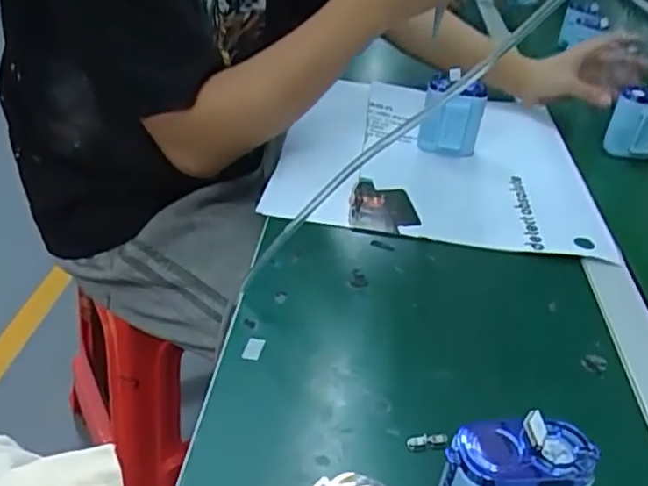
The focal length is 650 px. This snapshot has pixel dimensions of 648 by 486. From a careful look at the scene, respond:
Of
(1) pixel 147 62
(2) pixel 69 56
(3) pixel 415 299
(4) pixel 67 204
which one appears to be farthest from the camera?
(4) pixel 67 204

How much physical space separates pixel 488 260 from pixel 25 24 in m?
0.58

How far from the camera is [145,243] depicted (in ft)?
2.59

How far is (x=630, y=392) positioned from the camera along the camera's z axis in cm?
46.6

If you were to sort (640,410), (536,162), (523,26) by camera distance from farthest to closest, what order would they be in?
(523,26), (536,162), (640,410)

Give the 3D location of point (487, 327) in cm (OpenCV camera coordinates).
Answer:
(12.7, 6.6, 50.1)

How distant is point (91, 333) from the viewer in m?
1.19

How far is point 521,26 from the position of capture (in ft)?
4.51

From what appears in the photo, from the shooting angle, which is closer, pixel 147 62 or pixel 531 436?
pixel 531 436

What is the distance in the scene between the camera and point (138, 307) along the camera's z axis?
2.780 ft

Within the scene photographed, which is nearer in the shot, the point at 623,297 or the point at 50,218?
the point at 623,297

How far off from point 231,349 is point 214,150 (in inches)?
11.35

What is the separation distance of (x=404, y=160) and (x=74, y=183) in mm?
416

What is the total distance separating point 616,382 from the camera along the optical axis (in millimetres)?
473

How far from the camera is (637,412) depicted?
1.480ft

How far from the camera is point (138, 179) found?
2.592ft

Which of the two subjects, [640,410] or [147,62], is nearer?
[640,410]

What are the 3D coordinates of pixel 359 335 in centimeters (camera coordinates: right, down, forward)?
(2.6, 6.9, 48.3)

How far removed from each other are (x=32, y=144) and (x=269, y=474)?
61.0 centimetres

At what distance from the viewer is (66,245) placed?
0.89m

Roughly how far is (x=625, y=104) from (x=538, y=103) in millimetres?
116

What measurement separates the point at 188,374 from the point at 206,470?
1.14 meters

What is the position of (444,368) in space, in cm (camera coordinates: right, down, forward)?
(8.8, 9.1, 47.2)
